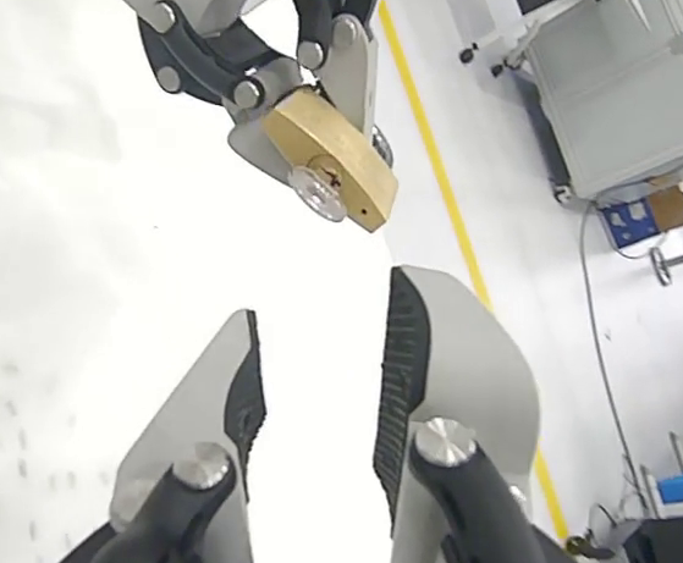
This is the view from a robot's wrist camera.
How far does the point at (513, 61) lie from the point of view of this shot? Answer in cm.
About 328.7 centimetres
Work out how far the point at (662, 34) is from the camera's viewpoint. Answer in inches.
About 115.5 inches
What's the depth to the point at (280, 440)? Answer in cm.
About 39.1 centimetres
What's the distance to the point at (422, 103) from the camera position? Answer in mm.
About 2490 millimetres
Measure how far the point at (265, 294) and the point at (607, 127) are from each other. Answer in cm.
About 320.0 centimetres
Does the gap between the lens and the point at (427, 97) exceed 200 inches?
No
